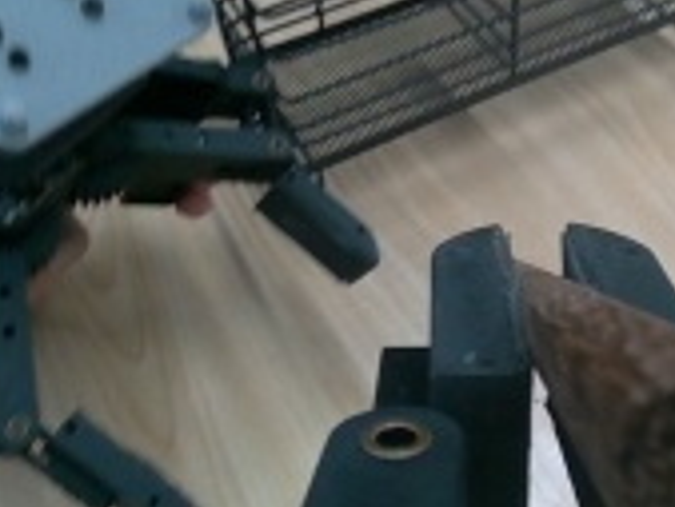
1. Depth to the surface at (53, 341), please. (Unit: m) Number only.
0.34
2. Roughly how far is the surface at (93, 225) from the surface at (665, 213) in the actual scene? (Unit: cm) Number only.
23
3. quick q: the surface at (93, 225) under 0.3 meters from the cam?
no
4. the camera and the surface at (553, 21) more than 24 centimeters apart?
yes
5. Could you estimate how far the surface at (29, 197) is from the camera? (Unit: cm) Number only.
23
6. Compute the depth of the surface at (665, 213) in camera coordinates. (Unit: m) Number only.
0.33
